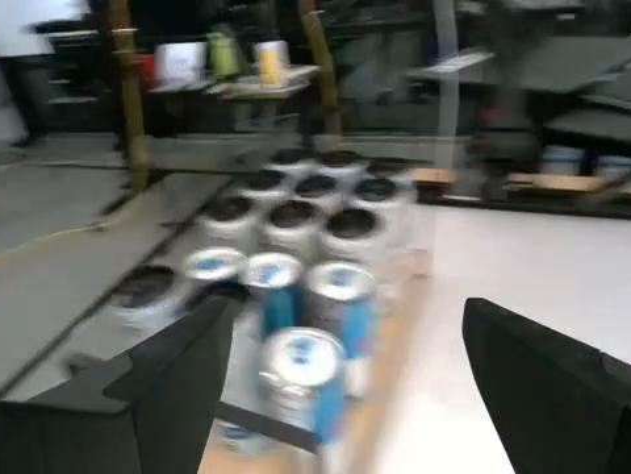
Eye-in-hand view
> Kindly provide the distance between point [107, 223] and point [163, 303]. [millimeters]
2543 mm
> Point [163, 303] — depth? [millimeters]
320 mm
> Between point [45, 103] and point [36, 220], what's closest to the camera?
point [36, 220]
> farther from camera: point [460, 231] or point [107, 223]?
point [107, 223]
> Does the camera see point [492, 271] from a shorter distance than point [472, 80]?
yes
> Find the distance between point [36, 220] and point [460, 231]. [millimeters]
2819 mm
